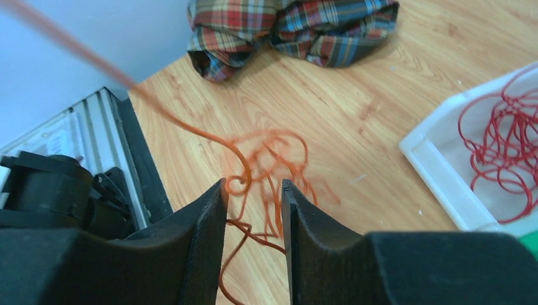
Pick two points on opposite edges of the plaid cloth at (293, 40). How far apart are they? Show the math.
Physical size ≈ 27.3 cm
Edges: (190, 40), (384, 40)
Size in the image = 384 − 190 = 194 px
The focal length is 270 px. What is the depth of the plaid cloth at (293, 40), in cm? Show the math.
Distance = focal length × physical size / size in the image = 270 × 27.3 / 194 = 38.0 cm
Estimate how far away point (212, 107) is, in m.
0.429
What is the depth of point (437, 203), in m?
0.279
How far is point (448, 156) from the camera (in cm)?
29.4
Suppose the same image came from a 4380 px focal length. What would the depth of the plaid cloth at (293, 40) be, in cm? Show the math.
Distance = focal length × physical size / size in the image = 4380 × 27.3 / 194 = 616.4 cm
